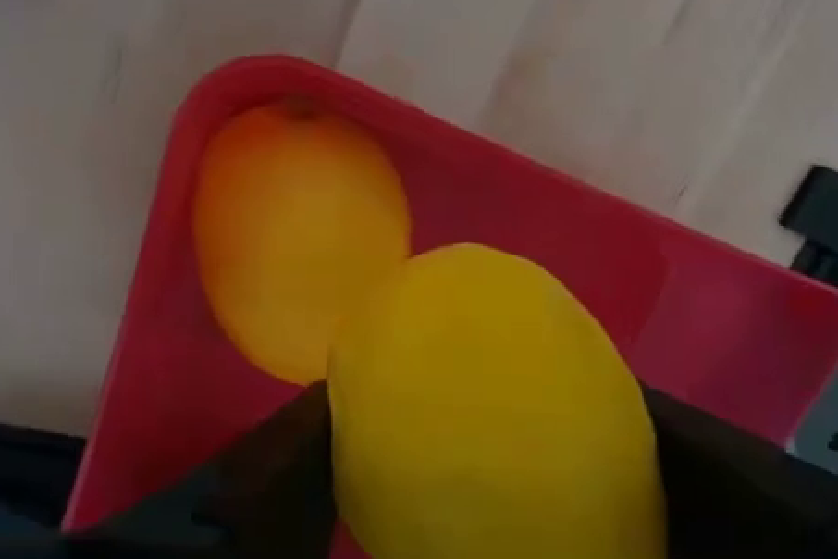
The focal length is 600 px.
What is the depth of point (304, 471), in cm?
7.8
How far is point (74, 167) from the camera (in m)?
0.160
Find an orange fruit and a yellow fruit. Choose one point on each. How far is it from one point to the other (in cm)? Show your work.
Orange fruit: pixel (295, 237), depth ~ 13.6 cm
Yellow fruit: pixel (491, 443), depth ~ 7.5 cm
Offset across the image ~ 5.0 cm
Depth offset = 13.6 - 7.5 = 6.1 cm
Straight-line distance = sqrt(offset across the image**2 + depth offset**2) = sqrt(5.0**2 + 6.1**2) = 7.9 cm
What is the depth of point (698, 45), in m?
0.198
